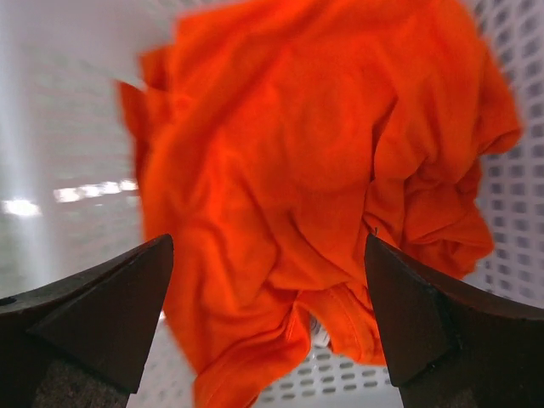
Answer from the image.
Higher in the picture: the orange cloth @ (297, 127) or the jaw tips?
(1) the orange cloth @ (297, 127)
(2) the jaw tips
1
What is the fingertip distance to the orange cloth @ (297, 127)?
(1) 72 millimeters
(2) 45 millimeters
1
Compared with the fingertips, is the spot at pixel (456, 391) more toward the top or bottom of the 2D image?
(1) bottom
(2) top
1
